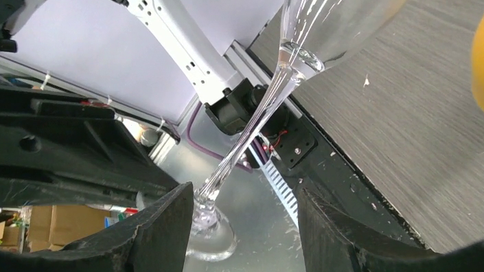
To be level with the stem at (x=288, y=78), the gripper must still advance 50 millimeters.
The lateral offset of the stem from the gripper fingertips is 24 millimeters right.
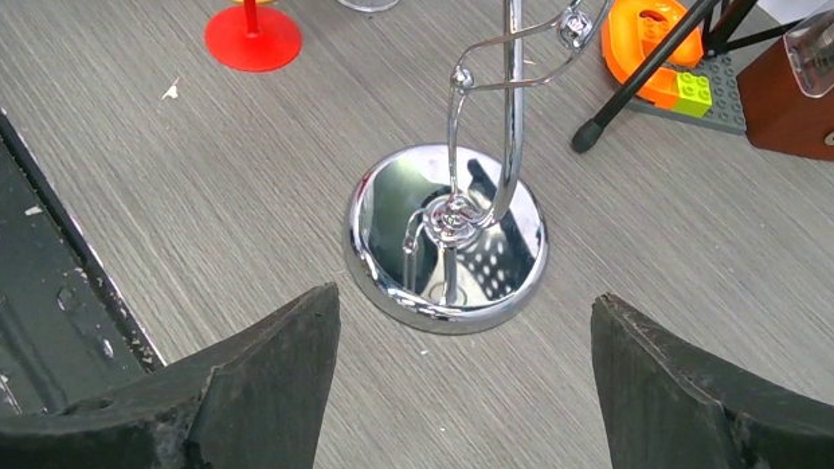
To be level with the red goblet, the gripper must still advance 339 millimeters.
The lateral offset of the red goblet from the gripper fingertips is 175 millimeters left.
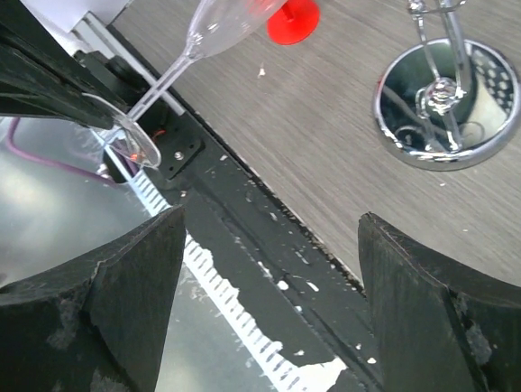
To be level with the stem at (x=185, y=61), the gripper must still advance 145 millimeters.
The lateral offset of the stem at (x=185, y=61) from the gripper fingertips is 59 millimeters left.
